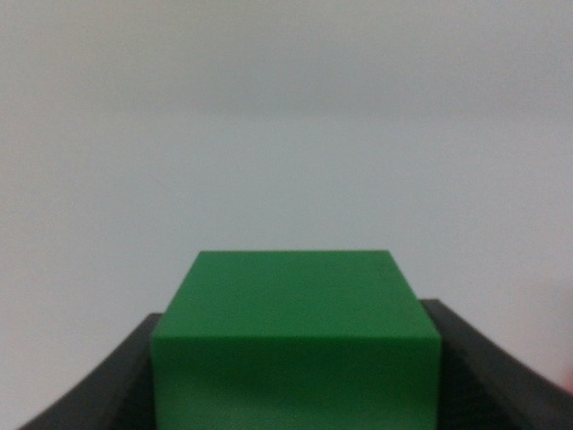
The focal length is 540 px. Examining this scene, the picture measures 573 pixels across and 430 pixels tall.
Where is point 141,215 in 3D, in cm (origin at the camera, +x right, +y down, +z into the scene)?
(-6.5, 0.0, 23.9)

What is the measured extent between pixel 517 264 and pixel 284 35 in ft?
0.47

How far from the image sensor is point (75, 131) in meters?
0.23

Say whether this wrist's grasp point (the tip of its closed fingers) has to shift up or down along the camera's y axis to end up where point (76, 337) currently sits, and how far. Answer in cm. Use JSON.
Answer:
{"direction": "down", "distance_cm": 2.4}

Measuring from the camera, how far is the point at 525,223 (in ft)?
0.80

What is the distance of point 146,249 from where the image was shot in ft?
0.79

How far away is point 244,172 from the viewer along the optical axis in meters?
0.24

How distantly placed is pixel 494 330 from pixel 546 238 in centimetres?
4.7

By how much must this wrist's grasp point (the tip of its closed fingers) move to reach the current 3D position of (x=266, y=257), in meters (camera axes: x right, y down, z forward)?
(-0.007, -0.018, 0.053)

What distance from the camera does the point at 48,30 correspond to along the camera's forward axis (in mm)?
229

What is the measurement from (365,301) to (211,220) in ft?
0.44

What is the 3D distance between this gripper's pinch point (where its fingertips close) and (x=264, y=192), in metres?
0.13

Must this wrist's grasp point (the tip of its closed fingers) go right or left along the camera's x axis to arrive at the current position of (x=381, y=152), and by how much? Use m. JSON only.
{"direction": "right", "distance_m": 0.041}

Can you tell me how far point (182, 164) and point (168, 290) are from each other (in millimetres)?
58

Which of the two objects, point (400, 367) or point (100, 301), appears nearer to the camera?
point (400, 367)

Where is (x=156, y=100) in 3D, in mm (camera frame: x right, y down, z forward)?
(-56, -50, 234)

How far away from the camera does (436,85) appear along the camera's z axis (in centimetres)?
23.8

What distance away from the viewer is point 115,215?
0.24 metres

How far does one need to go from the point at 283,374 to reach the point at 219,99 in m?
0.16

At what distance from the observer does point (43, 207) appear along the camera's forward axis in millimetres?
237

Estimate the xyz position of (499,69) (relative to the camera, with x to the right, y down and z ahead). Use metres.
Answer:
(0.092, -0.063, 0.237)

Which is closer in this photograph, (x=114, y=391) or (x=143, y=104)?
(x=114, y=391)

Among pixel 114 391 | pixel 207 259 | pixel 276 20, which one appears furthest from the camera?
pixel 276 20

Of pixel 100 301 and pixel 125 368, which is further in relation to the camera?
pixel 100 301

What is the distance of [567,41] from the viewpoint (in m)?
0.24

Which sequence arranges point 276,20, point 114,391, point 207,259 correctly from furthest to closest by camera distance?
point 276,20 > point 207,259 > point 114,391

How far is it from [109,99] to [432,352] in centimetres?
18.6
